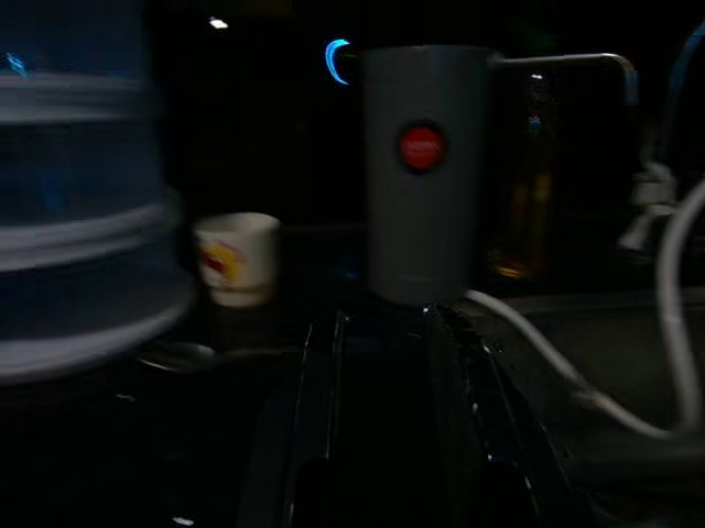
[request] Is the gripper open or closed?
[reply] The gripper is open, with a gap between its two dark fingers.
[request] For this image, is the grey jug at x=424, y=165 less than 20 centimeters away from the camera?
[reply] no
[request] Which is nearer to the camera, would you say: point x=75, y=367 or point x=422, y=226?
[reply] point x=75, y=367
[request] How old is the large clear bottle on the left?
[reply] The photo can't show how old the bottle is.
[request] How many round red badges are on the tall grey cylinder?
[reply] There is one round red badge on it.
